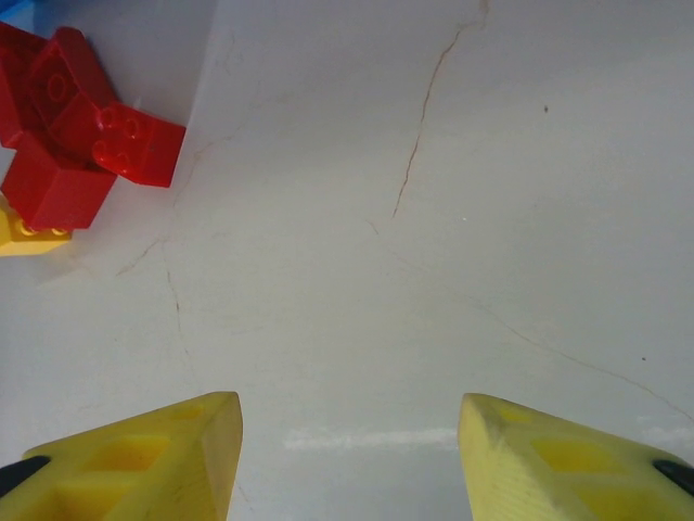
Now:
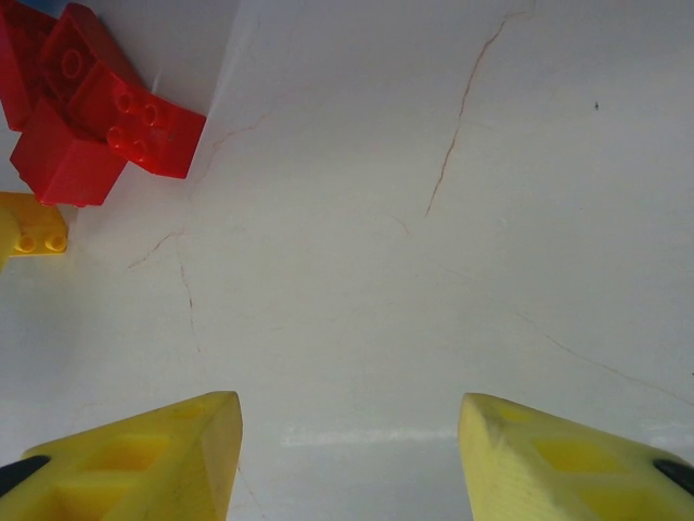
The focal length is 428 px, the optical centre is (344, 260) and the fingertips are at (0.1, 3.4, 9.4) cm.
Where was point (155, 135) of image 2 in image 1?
[137, 147]
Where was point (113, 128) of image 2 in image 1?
[97, 142]
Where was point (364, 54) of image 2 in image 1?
[332, 65]
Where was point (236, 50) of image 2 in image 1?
[212, 63]
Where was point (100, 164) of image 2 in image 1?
[86, 188]
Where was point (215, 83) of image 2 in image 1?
[193, 94]
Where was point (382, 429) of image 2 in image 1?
[368, 430]
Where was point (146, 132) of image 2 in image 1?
[129, 145]
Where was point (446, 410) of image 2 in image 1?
[429, 411]
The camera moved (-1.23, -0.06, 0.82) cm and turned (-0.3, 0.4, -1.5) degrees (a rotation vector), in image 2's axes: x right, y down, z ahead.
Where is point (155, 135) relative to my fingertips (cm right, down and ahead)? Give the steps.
Same point in image 1: (137, 147)
Lens distortion: small
Corrected for the turn = (137, 147) rotated by (0.3, -0.4, 1.5) degrees = (136, 139)
Parallax in x = 136 - 155 = -19 px
Pixels from centre = 136 - 344 = -208 px
Depth = (focal length × move right - pixels from centre × move ahead) / parallax = (428 × (-1.23) - (-208) × 0.82) / (-19) = (-526.44 - (-170.56)) / (-19) = -355.88 / (-19) = 18.7 cm
Right of the camera = (x - centre x) × depth / focal length = (155 - 344) × 18.7 / 428 = -8.3 cm
Down from the camera = (y - centre y) × depth / focal length = (135 - 260) × 18.7 / 428 = -5.5 cm
Offset = (right, down, depth) - fingertips = (-8.3, -5.5, 18.7) - (0.1, 3.4, 9.4) = (-8.4, -8.9, 9.3) cm
Between the fingers? no
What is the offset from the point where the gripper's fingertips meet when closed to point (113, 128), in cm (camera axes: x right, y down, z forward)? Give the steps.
Same point in image 1: (97, 142)
Lens distortion: small
Corrected for the turn = (97, 142) rotated by (0.3, -0.4, 1.5) degrees = (96, 133)
Parallax in x = 96 - 113 = -17 px
Pixels from centre = 96 - 344 = -248 px
Depth = (focal length × move right - pixels from centre × move ahead) / parallax = (428 × (-1.23) - (-248) × 0.82) / (-17) = (-526.44 - (-203.36)) / (-17) = -323.08 / (-17) = 19.0 cm
Right of the camera ≈ -10.4 cm
Down from the camera ≈ -5.9 cm
Offset = (right, down, depth) - fingertips = (-10.4, -5.9, 19.0) - (0.1, 3.4, 9.4) = (-10.5, -9.3, 9.6) cm
Between the fingers? no
